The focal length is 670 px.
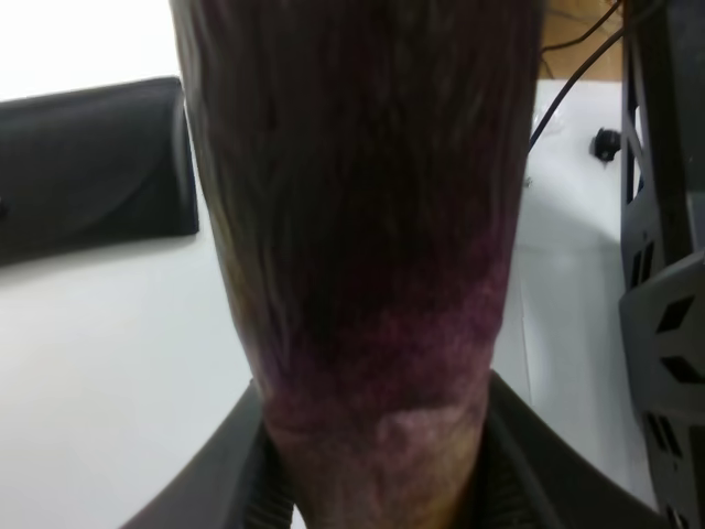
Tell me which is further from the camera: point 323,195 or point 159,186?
point 159,186

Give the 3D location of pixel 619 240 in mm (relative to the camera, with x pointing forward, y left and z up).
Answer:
(497, -194, 19)

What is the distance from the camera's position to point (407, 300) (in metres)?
0.074

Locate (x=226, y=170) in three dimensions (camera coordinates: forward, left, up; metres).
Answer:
(0.070, 0.014, 0.010)

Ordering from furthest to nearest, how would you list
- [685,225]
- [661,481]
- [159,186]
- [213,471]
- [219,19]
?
[661,481], [685,225], [159,186], [213,471], [219,19]

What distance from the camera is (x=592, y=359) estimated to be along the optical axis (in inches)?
18.61

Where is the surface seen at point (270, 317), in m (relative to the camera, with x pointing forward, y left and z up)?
(0.078, 0.010, -0.006)

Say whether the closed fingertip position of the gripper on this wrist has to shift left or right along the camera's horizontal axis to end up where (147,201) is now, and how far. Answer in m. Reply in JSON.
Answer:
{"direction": "left", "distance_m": 0.094}

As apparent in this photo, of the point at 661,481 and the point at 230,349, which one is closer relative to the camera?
the point at 230,349

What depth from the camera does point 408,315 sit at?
0.246ft

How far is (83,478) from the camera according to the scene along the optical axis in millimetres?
296

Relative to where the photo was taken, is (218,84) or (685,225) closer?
(218,84)

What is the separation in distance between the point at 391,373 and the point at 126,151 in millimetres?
238

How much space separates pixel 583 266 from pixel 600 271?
1.4 cm

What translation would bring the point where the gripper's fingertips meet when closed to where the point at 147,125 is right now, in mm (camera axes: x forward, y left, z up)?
(166, 92, 88)

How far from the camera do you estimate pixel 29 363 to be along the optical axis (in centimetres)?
29.9

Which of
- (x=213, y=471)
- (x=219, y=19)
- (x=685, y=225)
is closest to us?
(x=219, y=19)

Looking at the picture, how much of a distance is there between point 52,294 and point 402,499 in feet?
0.856

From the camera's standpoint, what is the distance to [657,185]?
1.262ft

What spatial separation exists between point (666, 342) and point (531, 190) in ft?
0.528

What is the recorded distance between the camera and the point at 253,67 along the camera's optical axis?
0.062 meters

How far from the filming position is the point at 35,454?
293mm

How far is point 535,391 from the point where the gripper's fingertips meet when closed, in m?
0.364

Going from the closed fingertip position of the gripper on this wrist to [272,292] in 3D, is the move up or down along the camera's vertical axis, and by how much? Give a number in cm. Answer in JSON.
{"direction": "up", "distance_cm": 2.5}

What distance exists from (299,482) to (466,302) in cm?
3.6

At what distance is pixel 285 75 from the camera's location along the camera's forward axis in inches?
2.44

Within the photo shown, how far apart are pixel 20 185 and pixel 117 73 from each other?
3.47 inches
